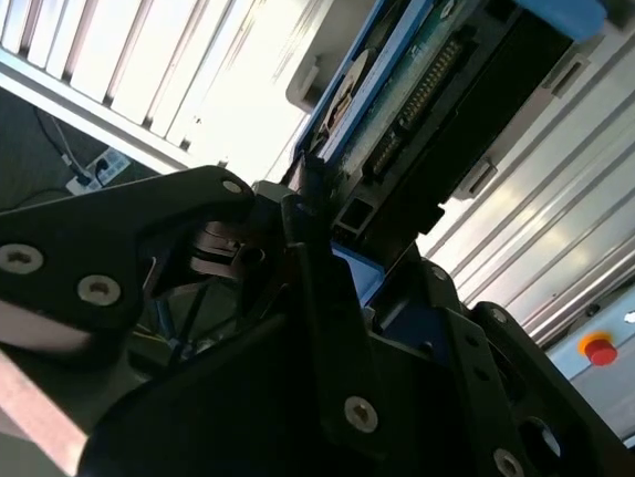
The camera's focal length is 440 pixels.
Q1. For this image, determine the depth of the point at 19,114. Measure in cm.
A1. 127.1 cm.

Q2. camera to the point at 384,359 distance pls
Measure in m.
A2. 0.092 m.

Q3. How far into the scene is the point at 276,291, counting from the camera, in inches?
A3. 4.1 in.

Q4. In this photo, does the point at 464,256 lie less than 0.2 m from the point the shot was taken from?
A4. No.

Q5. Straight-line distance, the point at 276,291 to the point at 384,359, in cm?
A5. 3.0 cm.

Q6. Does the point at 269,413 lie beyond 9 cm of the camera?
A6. No.

